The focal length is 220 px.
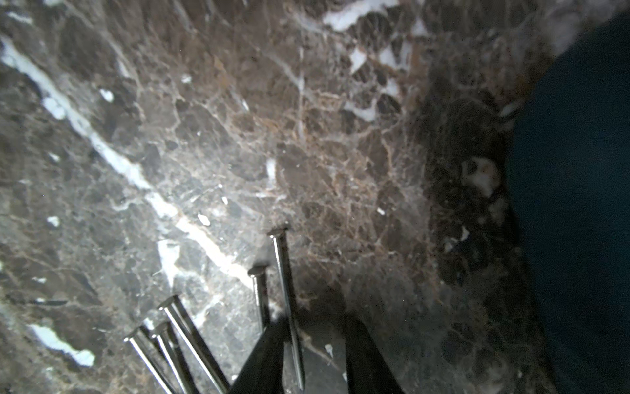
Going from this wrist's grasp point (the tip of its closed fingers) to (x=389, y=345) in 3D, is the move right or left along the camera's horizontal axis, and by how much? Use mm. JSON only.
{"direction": "right", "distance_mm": 34}

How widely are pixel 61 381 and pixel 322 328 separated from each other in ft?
0.410

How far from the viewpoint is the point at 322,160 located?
0.085 metres

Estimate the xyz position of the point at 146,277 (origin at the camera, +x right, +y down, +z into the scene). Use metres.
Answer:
(-0.070, 0.030, 0.094)

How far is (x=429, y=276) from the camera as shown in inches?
3.67

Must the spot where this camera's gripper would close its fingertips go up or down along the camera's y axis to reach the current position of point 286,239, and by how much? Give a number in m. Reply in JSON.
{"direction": "up", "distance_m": 0.036}

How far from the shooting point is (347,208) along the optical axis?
0.088 meters

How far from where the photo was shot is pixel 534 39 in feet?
0.254

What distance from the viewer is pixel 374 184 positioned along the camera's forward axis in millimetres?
87

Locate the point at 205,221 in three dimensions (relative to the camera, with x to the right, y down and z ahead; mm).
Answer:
(-43, 8, 90)

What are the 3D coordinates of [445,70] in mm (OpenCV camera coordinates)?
(48, -44, 80)

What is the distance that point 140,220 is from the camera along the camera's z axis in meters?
0.090

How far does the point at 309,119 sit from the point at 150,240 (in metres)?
0.079

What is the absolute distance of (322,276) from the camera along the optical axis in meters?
0.093

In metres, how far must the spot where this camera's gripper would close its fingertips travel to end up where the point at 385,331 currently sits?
0.032

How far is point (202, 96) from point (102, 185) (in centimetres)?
5.3

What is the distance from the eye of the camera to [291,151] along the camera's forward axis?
8.5 cm

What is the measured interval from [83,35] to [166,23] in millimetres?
30

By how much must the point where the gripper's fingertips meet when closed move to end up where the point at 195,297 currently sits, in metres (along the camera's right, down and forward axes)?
(-0.051, -0.012, 0.000)

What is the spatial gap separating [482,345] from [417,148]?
0.287 feet

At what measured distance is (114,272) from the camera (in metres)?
0.094
